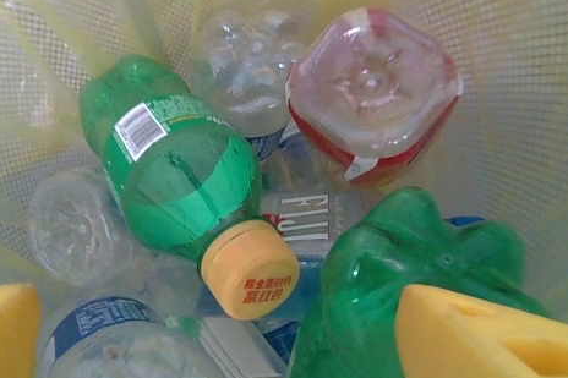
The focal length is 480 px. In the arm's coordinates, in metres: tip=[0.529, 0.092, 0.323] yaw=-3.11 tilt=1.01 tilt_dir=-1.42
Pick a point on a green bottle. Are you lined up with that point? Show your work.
Green bottle: at (176, 175)
Where the gripper would land, going straight down: (280, 370)
Error right in the picture ≈ -0.027 m
Error up in the picture ≈ 0.060 m
Picture right, in the arm's axes = (cos(yaw), sin(yaw)) = (cos(-3.11), sin(-3.11)) = (-1.000, -0.032)
Picture up, in the arm's axes = (-sin(yaw), cos(yaw)) = (0.032, -1.000)
Move = error right · picture right + error up · picture up = -0.027 · (-1.000, -0.032) + 0.060 · (0.032, -1.000) = (0.029, -0.059) m
Target = tip + move = (0.529, 0.092) + (0.029, -0.059) = (0.558, 0.033) m
Length of the move = √(0.029² + (-0.059)²) = 0.066 m
Lined up (within 0.02 m)? 0.066 ≥ 0.02, so no
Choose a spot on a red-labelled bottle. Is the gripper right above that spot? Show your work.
Red-labelled bottle: at (373, 89)
Where the gripper would land, going straight down: (280, 370)
Error right in the picture ≈ 0.049 m
Error up in the picture ≈ 0.090 m
Picture right, in the arm's axes = (cos(yaw), sin(yaw)) = (cos(-3.11), sin(-3.11)) = (-1.000, -0.032)
Picture up, in the arm's axes = (-sin(yaw), cos(yaw)) = (0.032, -1.000)
Move = error right · picture right + error up · picture up = 0.049 · (-1.000, -0.032) + 0.090 · (0.032, -1.000) = (-0.046, -0.092) m
Target = tip + move = (0.529, 0.092) + (-0.046, -0.092) = (0.483, 0.000) m
Length of the move = √((-0.046)² + (-0.092)²) = 0.103 m
Lined up (within 0.02 m)? 0.103 ≥ 0.02, so no
